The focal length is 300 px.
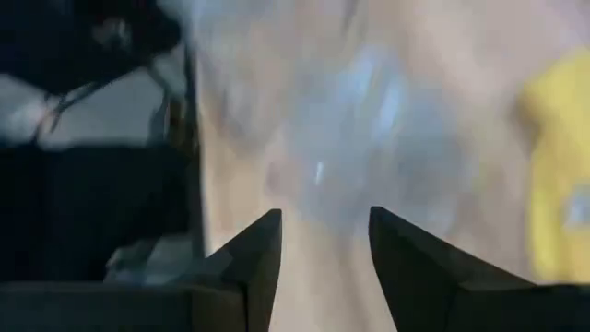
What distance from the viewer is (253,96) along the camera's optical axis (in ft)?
1.137

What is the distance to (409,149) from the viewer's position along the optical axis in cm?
25.0

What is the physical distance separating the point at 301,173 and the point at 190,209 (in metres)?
0.136

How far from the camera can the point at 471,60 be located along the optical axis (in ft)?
0.834

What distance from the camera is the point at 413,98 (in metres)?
0.264

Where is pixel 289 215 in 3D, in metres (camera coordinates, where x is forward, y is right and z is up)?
(0.275, -0.006, -0.043)

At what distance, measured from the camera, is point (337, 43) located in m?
0.321

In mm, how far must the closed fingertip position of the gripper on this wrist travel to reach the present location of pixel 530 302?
71

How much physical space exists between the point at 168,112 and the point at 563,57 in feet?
1.167

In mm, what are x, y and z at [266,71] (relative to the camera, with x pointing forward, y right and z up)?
(351, -35, 113)

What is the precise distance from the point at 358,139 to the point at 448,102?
0.081m

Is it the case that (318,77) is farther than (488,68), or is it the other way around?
(318,77)

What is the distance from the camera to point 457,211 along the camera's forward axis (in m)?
0.220

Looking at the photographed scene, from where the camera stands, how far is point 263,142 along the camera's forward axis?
0.317m

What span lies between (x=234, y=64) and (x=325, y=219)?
0.238 m

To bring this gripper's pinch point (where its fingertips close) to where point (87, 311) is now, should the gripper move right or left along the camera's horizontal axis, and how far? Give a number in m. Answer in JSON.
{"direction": "left", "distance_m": 0.036}

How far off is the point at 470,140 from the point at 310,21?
226mm

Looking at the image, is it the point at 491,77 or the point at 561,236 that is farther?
the point at 491,77

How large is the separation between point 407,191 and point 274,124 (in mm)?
152

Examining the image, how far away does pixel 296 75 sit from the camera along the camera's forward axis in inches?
13.02

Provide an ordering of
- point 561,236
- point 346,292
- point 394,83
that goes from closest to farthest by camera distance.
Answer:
point 561,236 → point 346,292 → point 394,83

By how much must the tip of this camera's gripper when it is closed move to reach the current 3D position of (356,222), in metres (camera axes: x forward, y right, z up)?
(0.139, 0.039, -0.027)

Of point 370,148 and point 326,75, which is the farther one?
point 326,75

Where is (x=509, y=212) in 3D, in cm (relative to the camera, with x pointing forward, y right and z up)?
(20.6, 14.8, -3.1)

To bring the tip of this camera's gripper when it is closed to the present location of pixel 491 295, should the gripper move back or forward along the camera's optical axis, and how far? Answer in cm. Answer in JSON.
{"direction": "back", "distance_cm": 6.0}

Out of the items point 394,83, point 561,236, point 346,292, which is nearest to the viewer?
point 561,236

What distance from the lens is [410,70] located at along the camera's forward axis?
0.275 metres
